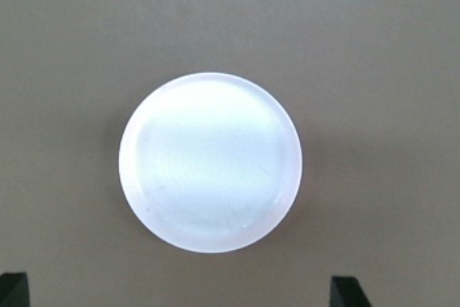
(1) How much approach distance remains between the fingertips and the white plate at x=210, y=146? Report lengths in millimetres. No need to be exact.
Solution: The white plate is 359 millimetres ahead.
(2) How far left/right must the TCP travel to sit in line with the white plate? Report lengths in millimetres. No need to be exact.
Solution: Roughly 6 millimetres right for the white plate.
